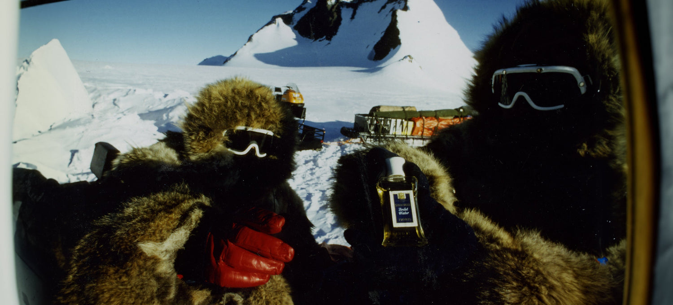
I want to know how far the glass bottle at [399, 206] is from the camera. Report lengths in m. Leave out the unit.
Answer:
0.415
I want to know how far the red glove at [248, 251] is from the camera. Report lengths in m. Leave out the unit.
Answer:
0.503
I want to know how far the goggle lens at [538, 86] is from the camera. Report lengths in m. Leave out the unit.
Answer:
0.475
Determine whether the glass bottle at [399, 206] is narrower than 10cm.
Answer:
Yes.
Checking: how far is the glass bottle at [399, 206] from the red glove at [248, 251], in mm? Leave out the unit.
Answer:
278
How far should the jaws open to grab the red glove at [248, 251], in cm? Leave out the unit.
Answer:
10.9
